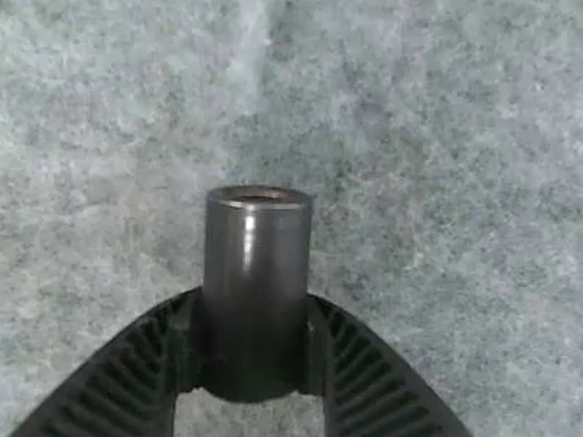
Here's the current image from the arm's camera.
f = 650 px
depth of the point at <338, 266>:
14.0 centimetres.
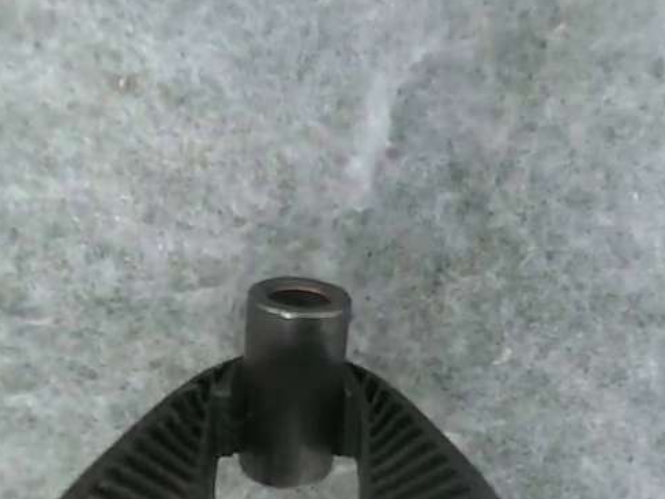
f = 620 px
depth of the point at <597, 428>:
14.6 centimetres.
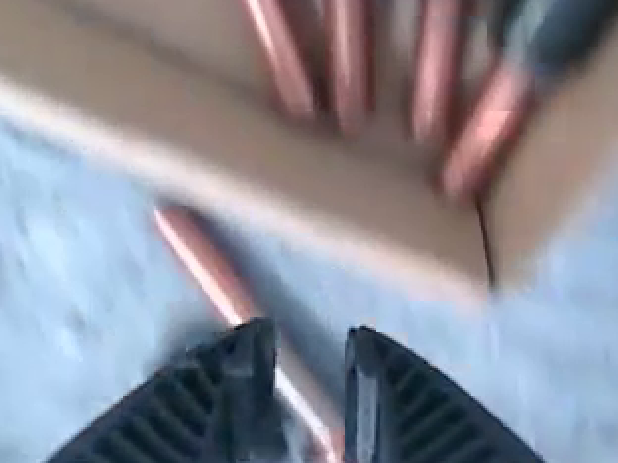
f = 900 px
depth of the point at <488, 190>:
18.0 centimetres.
